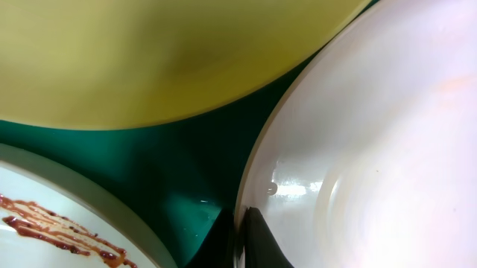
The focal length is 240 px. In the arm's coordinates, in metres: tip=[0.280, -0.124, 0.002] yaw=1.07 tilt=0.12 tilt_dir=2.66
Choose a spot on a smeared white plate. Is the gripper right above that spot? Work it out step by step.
Smeared white plate: at (360, 179)
Where the gripper would land: (237, 208)
Gap right in the image ≈ 0.050 m
Gap up in the image ≈ 0.013 m
Image right, in the arm's axes = (cos(yaw), sin(yaw)) = (cos(1.07), sin(1.07)) = (0.480, 0.877)
Image up, in the arm's axes = (-sin(yaw), cos(yaw)) = (-0.877, 0.480)
Move = gap right * image right + gap up * image up = 0.050 * (0.480, 0.877) + 0.013 * (-0.877, 0.480) = (0.013, 0.050) m
New position = tip + move = (0.280, -0.124) + (0.013, 0.050) = (0.293, -0.074) m
Length of the move = sqrt(0.013^2 + 0.050^2) = 0.052 m
Lined up (within 0.02 m)? 0.052 >= 0.02, so no
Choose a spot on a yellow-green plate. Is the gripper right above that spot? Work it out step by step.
Yellow-green plate: at (115, 63)
Where the gripper would land: (237, 208)
Gap right in the image ≈ -0.042 m
Gap up in the image ≈ 0.059 m
Image right, in the arm's axes = (cos(yaw), sin(yaw)) = (cos(1.07), sin(1.07)) = (0.480, 0.877)
Image up, in the arm's axes = (-sin(yaw), cos(yaw)) = (-0.877, 0.480)
Move = gap right * image right + gap up * image up = -0.042 * (0.480, 0.877) + 0.059 * (-0.877, 0.480) = (-0.072, -0.009) m
New position = tip + move = (0.280, -0.124) + (-0.072, -0.009) = (0.208, -0.133) m
Length of the move = sqrt((-0.072)^2 + (-0.009)^2) = 0.073 m
Lined up (within 0.02 m)? 0.073 >= 0.02, so no
